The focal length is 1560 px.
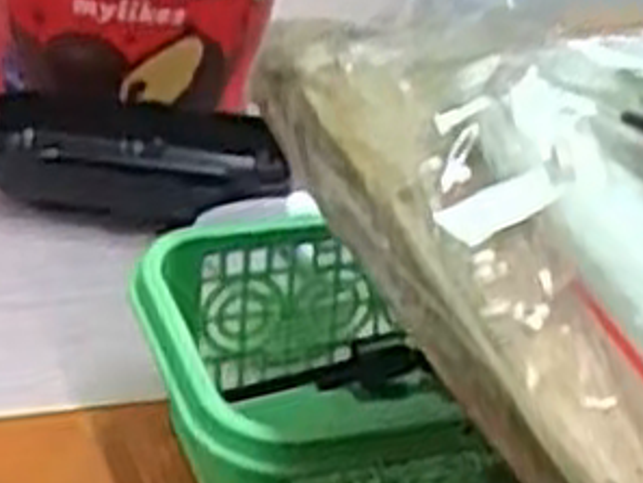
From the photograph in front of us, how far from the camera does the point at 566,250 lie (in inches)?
12.22

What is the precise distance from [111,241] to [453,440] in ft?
0.591

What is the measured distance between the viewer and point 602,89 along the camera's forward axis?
346 millimetres

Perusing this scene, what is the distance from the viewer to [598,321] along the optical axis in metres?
0.296

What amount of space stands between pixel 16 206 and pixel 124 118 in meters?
0.054

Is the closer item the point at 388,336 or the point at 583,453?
the point at 583,453

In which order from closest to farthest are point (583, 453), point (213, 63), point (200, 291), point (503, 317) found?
point (583, 453) → point (503, 317) → point (200, 291) → point (213, 63)

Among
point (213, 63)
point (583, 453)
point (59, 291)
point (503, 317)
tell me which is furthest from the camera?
point (213, 63)

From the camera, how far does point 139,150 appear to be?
0.565 metres

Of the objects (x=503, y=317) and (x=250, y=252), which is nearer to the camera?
(x=503, y=317)

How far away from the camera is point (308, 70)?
37.1cm

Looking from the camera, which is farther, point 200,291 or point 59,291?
point 59,291

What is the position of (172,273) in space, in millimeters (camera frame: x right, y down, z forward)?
(-41, 9, 431)

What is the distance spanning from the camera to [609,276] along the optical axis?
0.301 metres

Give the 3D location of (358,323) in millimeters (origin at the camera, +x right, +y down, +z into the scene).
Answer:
(11, 25, 480)

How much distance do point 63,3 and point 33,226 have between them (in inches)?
3.09

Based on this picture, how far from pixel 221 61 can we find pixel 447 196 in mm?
250

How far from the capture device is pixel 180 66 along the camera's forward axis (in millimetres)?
558

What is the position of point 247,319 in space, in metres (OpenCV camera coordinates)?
(-0.022, 0.023, 0.463)

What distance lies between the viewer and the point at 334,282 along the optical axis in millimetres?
470

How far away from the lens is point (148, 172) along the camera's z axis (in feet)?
1.821

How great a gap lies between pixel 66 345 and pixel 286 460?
127 mm

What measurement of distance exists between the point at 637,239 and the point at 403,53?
0.089m
